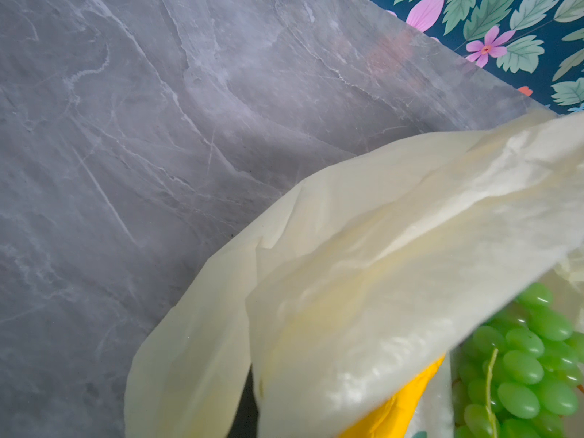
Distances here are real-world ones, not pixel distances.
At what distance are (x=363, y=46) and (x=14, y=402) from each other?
14.92 inches

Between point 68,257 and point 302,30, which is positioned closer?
point 68,257

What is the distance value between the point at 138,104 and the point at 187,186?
63 mm

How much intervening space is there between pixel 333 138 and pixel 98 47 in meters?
0.19

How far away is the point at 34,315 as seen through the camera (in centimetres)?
10.7

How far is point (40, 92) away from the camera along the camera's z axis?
0.14 m

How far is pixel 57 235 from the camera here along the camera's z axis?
11.9 centimetres

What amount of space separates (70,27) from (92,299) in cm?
17.0

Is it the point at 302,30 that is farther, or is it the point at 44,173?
the point at 302,30

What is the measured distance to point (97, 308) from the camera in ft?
0.39

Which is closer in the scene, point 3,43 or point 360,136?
point 3,43

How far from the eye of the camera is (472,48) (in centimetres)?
41.1

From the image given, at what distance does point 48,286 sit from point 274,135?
0.17m

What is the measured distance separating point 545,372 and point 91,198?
294 mm

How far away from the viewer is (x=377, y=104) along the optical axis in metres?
0.27

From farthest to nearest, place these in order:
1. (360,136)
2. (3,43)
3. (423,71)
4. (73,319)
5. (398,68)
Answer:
(423,71), (398,68), (360,136), (3,43), (73,319)

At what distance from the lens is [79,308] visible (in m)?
0.12

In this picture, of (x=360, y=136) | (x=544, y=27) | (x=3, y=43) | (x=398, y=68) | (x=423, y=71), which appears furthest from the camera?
(x=544, y=27)

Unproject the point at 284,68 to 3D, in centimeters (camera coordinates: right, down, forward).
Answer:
(-0.8, -12.9, 22.5)

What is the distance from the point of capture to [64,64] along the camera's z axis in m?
0.14

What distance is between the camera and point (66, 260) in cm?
11.8

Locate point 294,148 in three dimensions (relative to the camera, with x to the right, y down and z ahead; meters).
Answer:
(0.000, -0.054, 0.202)

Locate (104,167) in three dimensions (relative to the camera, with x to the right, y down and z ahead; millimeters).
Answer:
(-113, -29, 138)
